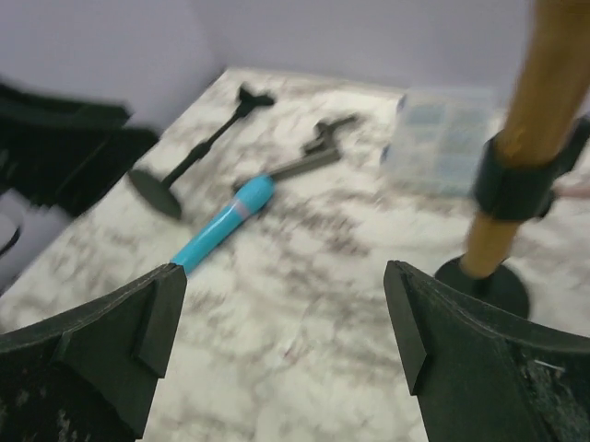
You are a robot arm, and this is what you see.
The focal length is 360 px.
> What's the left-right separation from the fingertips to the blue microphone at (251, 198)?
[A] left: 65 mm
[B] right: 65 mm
[A] left: 65 mm
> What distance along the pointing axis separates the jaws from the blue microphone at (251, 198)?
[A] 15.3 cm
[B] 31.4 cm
[B] 31.4 cm
